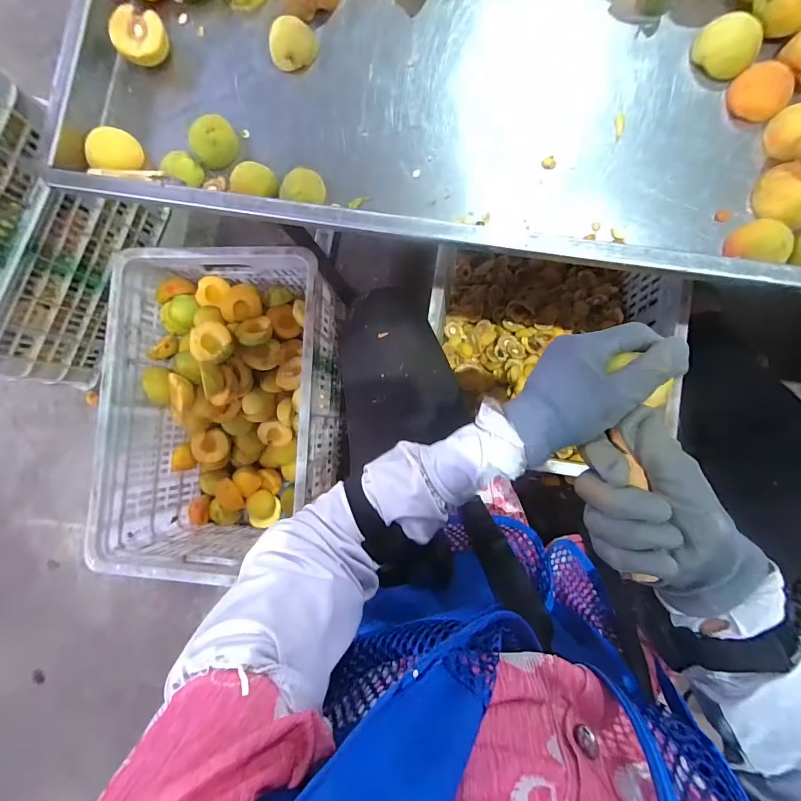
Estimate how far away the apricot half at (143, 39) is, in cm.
50.4
